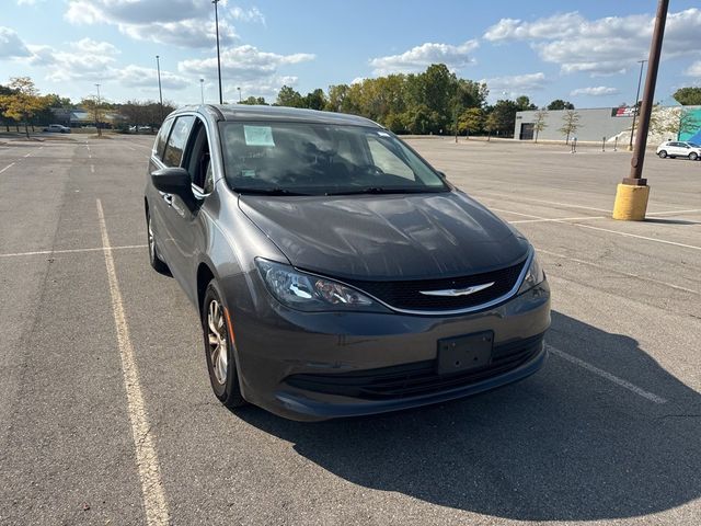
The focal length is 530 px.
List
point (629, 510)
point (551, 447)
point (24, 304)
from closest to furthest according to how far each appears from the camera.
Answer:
1. point (629, 510)
2. point (551, 447)
3. point (24, 304)

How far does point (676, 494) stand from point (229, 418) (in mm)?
2339

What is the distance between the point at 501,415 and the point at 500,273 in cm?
93

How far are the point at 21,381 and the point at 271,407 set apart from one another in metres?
1.97

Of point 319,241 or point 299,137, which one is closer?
point 319,241

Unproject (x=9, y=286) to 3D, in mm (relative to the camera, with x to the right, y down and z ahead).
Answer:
(-3555, 245, 5477)

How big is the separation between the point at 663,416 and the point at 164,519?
2.85 metres

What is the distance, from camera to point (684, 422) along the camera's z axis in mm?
3121

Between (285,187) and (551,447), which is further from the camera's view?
(285,187)

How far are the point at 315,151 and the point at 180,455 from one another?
2.26 m

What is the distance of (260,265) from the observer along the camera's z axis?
262cm

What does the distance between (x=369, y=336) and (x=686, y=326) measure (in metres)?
3.71

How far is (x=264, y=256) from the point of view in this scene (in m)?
2.63

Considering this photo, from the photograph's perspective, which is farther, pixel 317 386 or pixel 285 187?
pixel 285 187

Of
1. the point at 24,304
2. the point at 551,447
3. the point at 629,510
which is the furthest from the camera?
the point at 24,304

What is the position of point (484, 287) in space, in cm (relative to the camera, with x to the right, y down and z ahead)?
(69, 13, 272)

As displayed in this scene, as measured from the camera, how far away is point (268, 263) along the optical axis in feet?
8.53

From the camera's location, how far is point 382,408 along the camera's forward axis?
2516mm

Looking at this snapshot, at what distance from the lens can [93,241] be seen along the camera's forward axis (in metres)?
7.75

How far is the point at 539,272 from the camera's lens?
3.14 m

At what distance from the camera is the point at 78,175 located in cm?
1875

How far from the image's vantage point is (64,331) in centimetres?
431

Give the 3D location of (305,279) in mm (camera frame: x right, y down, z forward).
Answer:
(-217, 81, 2514)
